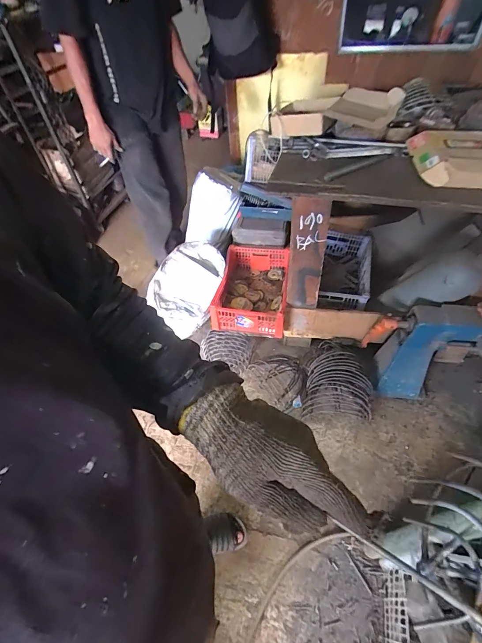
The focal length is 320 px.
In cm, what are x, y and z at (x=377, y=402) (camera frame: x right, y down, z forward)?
(57.1, 33.9, 134.6)

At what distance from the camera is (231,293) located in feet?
5.050

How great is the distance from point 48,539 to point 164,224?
1519mm

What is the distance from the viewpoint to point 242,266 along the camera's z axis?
1660 millimetres

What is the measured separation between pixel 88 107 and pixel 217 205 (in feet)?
2.124

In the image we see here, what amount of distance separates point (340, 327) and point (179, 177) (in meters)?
1.132

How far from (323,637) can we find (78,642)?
3.469ft

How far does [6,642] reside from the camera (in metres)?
0.157

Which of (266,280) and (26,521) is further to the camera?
(266,280)

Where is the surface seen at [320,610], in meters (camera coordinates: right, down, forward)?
(0.233, 0.845, 0.938)

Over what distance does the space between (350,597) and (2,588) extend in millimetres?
1130

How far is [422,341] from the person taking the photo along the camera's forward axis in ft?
3.708

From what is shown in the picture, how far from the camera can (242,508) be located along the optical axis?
1.111 metres

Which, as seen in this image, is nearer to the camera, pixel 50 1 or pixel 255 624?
pixel 255 624

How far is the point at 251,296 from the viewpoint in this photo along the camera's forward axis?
4.988 feet

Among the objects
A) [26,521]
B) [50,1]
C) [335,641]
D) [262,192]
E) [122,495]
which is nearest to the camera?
[26,521]

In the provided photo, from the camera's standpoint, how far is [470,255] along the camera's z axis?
39.88 inches

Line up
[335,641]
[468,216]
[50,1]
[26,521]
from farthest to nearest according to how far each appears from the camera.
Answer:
[468,216]
[50,1]
[335,641]
[26,521]

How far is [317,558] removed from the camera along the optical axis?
1013 mm

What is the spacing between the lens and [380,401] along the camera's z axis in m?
1.346

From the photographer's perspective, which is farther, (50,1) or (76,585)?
(50,1)

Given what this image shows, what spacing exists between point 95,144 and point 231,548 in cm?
156.5

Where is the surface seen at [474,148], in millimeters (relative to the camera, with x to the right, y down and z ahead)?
(745, -552, 1027)
